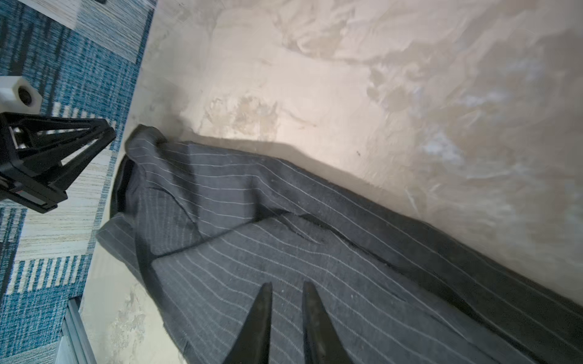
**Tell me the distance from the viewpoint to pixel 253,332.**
around 6.5 cm

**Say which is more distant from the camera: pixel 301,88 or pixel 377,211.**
pixel 301,88

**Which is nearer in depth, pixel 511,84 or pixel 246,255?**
pixel 511,84

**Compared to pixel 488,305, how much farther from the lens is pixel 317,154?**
around 7.6 cm

